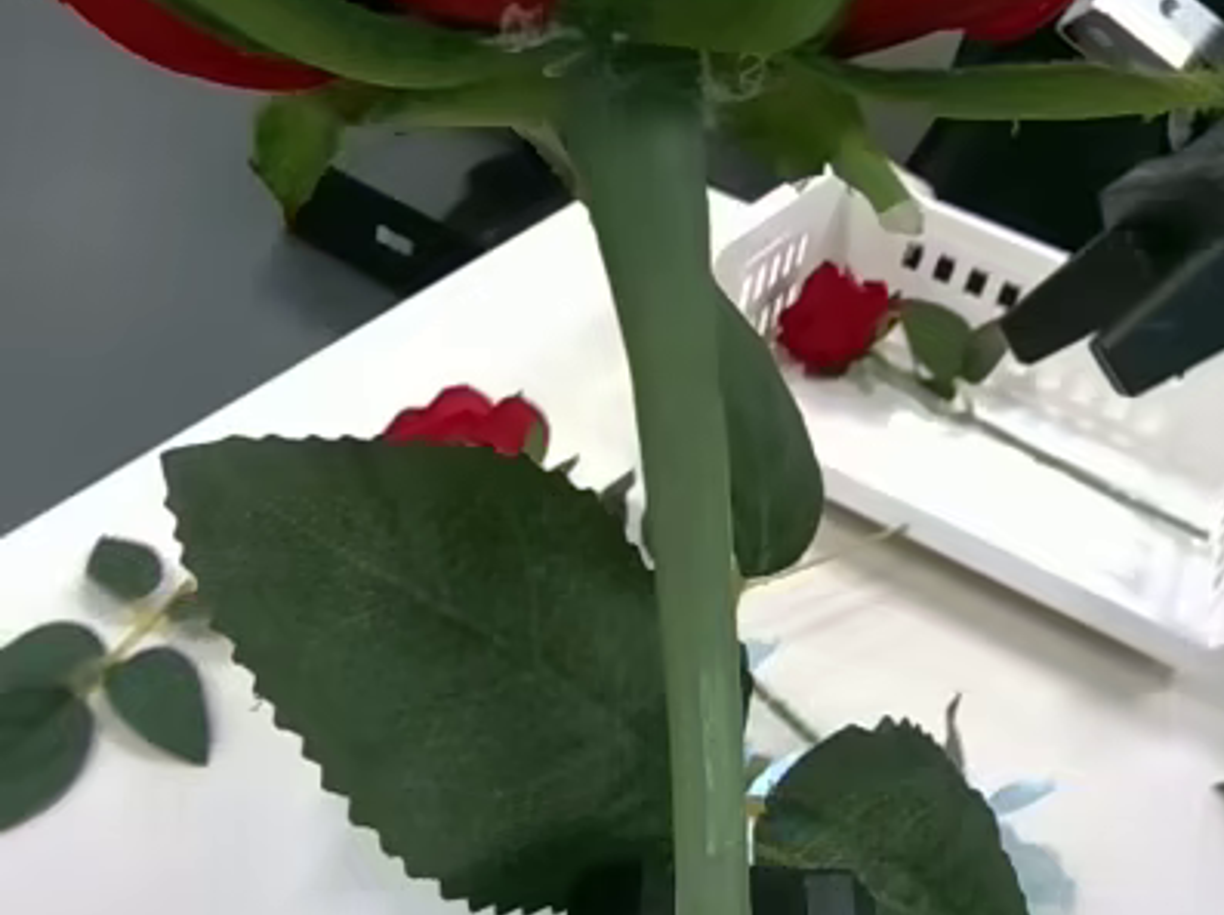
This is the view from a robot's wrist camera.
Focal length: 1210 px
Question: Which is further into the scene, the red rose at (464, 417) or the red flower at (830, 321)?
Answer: the red flower

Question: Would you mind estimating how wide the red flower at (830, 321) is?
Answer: about 6.2 centimetres

